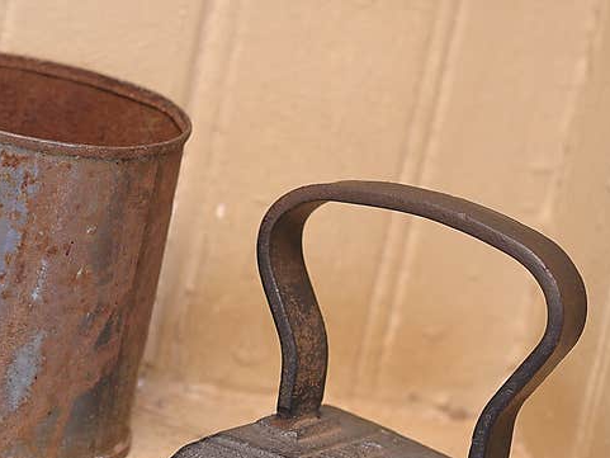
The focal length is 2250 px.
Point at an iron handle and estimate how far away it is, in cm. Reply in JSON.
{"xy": [450, 215], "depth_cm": 65.1}
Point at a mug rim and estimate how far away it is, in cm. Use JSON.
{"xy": [37, 69], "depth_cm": 73.1}
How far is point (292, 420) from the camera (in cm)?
69.4
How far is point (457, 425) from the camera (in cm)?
83.0
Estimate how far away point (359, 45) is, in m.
0.788
